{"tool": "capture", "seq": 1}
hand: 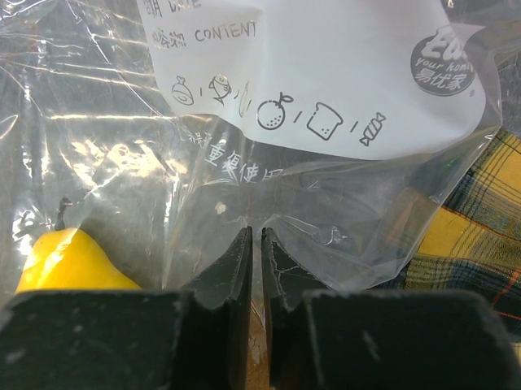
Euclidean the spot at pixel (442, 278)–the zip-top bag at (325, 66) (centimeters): 14.4
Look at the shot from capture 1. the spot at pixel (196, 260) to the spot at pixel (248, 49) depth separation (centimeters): 9.6
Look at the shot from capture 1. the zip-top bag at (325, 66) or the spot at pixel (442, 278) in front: zip-top bag at (325, 66)
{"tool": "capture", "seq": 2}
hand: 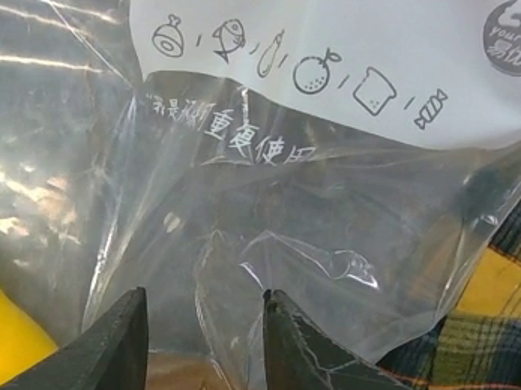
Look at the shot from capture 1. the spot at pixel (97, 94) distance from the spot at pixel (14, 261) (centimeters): 11.2
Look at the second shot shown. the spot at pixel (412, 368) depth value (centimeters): 24.0
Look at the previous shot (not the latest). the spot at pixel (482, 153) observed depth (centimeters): 18.5
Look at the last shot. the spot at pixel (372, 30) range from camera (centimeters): 14.5
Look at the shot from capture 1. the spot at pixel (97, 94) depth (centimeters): 16.9
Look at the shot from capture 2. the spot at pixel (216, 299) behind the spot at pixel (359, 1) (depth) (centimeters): 8.7
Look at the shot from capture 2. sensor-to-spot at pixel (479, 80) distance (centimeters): 15.5
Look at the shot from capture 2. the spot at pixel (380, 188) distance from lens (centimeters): 24.0
